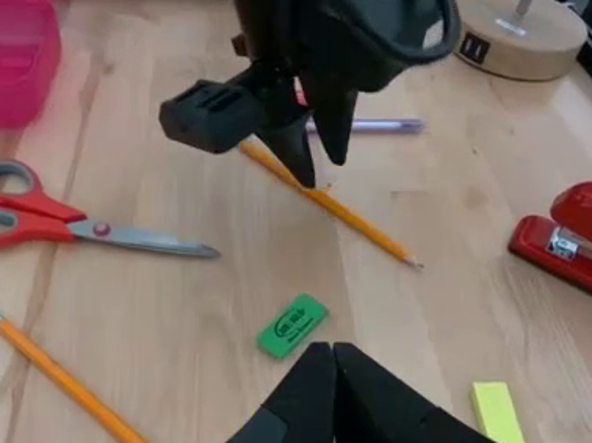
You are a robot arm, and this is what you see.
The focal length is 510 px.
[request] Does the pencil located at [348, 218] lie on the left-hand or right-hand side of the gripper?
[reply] right
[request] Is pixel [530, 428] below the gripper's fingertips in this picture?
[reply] yes
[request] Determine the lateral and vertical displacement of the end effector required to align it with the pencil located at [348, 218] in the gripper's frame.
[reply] right by 39mm, down by 34mm
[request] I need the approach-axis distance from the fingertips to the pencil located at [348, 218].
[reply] 257mm
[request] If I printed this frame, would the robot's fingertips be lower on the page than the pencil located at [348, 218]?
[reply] yes
